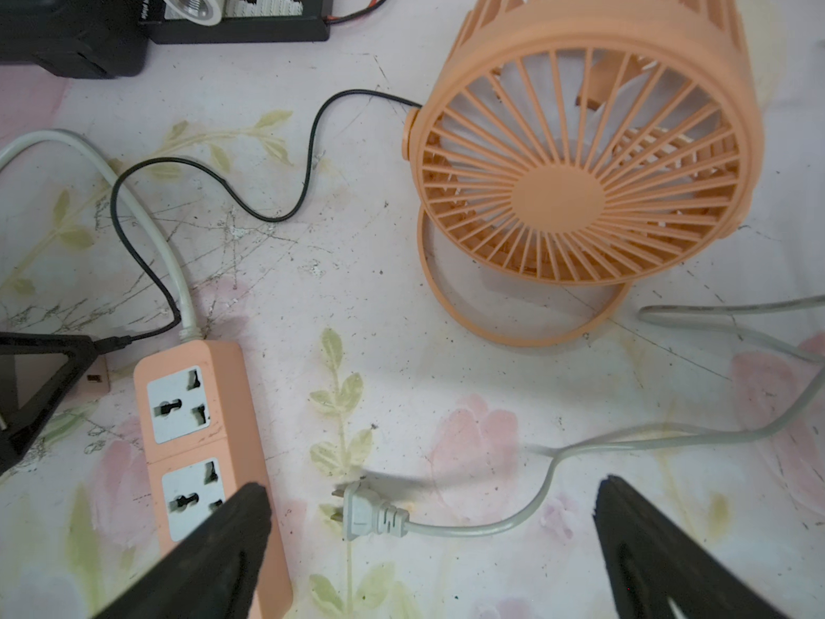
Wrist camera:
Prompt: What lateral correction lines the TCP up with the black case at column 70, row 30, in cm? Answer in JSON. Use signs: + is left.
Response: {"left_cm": 23.7}

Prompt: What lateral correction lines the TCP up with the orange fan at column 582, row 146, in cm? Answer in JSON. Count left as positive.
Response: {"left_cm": -5.3}

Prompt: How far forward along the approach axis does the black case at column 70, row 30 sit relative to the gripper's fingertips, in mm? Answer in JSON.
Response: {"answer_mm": 214}

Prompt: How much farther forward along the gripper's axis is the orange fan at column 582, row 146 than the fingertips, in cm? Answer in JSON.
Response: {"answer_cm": 7.2}

